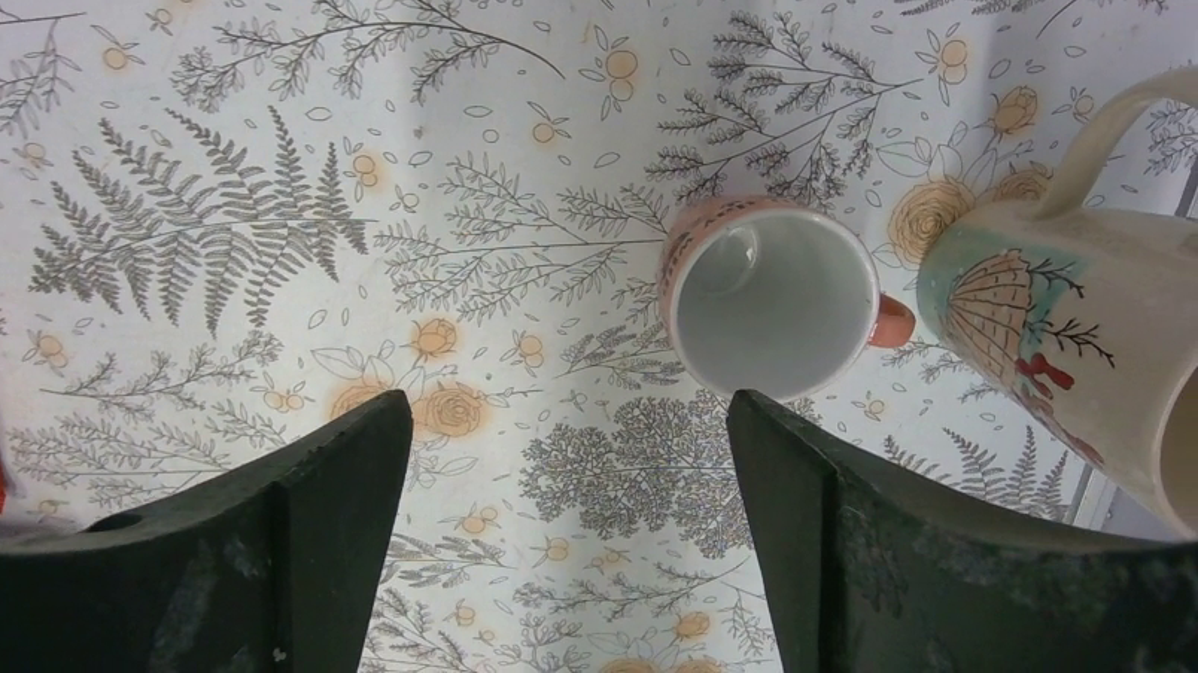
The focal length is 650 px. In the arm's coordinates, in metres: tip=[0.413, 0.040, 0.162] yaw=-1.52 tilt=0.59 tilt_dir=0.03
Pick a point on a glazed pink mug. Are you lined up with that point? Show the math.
Glazed pink mug: pixel (774, 307)
Going straight down, the gripper lands at: (568, 268)
Gap right in the image: about 0.085 m
Gap up in the image: about -0.009 m
Image right, in the arm's axes = (cos(yaw), sin(yaw)) = (cos(-1.52), sin(-1.52)) = (0.051, -0.999)
Image up, in the arm's axes = (-sin(yaw), cos(yaw)) = (0.999, 0.051)
Move = gap right * image right + gap up * image up = 0.085 * (0.051, -0.999) + (-0.009) * (0.999, 0.051) = (-0.005, -0.085) m
New position = tip + move = (0.413, 0.040) + (-0.005, -0.085) = (0.408, -0.045) m
Length of the move = sqrt((-0.005)^2 + (-0.085)^2) = 0.085 m
Lined up (within 0.02 m)? 0.085 >= 0.02, so no
